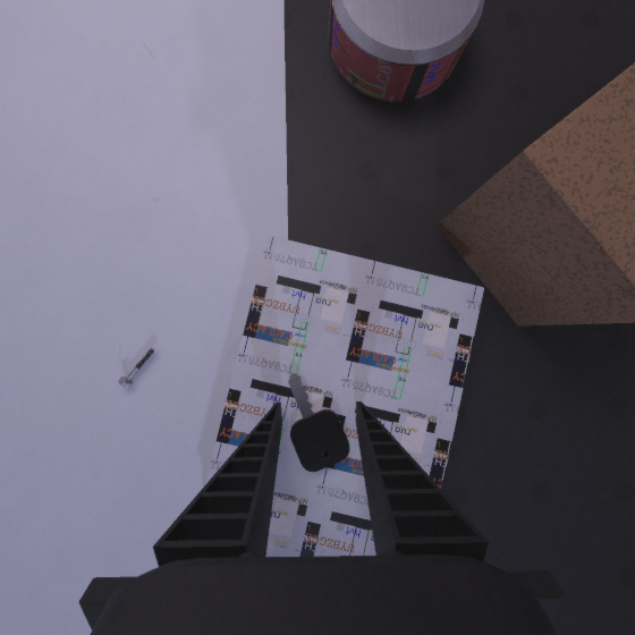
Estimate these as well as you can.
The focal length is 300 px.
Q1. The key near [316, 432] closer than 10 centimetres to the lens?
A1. no

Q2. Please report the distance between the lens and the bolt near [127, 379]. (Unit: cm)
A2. It's about 17.6 centimetres away.

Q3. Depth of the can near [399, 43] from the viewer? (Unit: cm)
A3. It's about 15.7 centimetres away.

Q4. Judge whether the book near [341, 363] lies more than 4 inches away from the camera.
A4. yes

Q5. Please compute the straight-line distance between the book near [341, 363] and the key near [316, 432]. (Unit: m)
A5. roughly 0.037 metres

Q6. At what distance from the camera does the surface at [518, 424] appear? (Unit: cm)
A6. About 18.3 centimetres from the camera.

